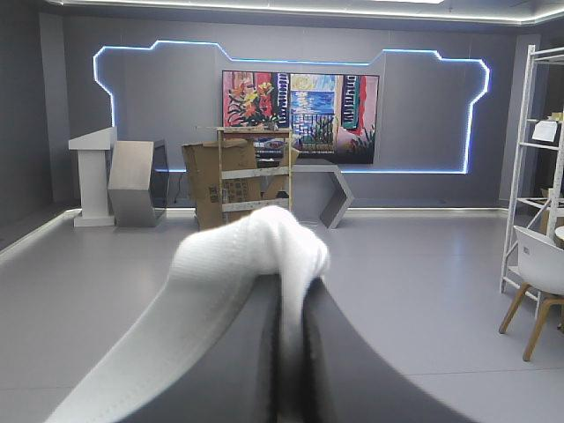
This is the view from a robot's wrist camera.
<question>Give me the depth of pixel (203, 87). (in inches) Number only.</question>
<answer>204.5</answer>
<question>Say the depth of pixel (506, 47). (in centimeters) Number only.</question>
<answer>536.3</answer>
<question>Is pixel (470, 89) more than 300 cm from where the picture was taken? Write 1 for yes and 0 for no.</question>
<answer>1</answer>
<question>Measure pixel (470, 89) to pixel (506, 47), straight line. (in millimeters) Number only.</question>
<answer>648</answer>
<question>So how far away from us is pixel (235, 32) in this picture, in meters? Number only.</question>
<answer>5.070</answer>
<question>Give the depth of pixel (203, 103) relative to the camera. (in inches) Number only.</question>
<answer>205.8</answer>
